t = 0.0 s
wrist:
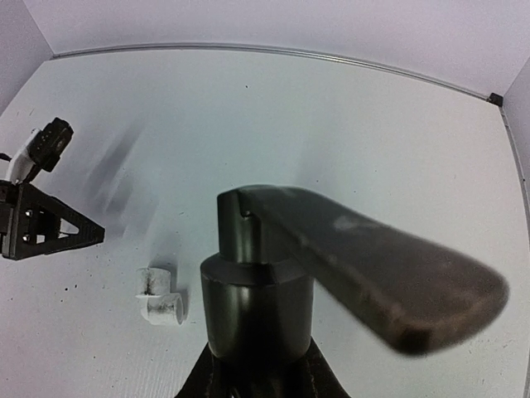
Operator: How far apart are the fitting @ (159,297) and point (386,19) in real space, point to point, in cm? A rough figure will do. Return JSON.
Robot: {"value_cm": 53}
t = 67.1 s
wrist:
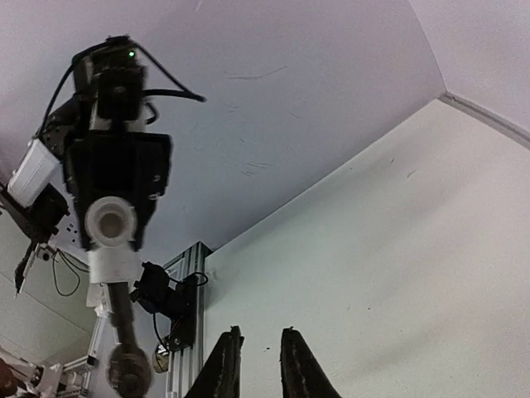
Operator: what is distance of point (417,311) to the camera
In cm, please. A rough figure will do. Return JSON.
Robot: {"value_cm": 32}
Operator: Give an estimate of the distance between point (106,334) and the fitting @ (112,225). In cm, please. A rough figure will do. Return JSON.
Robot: {"value_cm": 85}
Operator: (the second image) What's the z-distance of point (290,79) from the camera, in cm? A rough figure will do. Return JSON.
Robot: {"value_cm": 54}
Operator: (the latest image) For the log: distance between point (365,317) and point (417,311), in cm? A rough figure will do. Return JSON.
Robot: {"value_cm": 8}
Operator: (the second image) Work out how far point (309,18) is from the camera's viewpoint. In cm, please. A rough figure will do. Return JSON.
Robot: {"value_cm": 47}
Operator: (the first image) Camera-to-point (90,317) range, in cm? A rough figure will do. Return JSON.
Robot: {"value_cm": 28}
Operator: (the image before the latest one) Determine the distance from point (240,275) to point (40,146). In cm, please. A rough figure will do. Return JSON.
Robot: {"value_cm": 27}
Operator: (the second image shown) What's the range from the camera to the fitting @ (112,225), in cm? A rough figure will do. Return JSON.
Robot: {"value_cm": 18}
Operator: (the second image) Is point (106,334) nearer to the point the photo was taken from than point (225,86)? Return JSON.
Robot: {"value": false}
